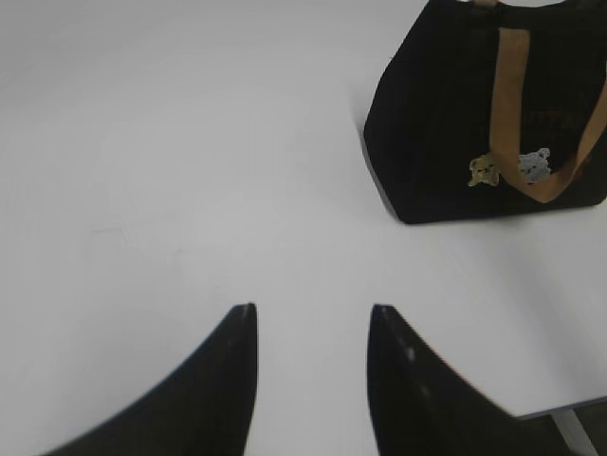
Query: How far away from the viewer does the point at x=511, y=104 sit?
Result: 36.0 centimeters
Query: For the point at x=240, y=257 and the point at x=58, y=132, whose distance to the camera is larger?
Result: The point at x=58, y=132
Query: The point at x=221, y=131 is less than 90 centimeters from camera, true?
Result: Yes
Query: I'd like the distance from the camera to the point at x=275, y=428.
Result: 31.6 centimeters
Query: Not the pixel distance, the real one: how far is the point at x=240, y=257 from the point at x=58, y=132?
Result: 26.1 centimeters
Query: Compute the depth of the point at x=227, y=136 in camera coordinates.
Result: 52.0 centimeters
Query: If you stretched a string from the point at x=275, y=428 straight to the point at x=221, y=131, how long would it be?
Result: 32.5 centimeters
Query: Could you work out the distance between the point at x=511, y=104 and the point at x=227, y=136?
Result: 29.4 centimeters
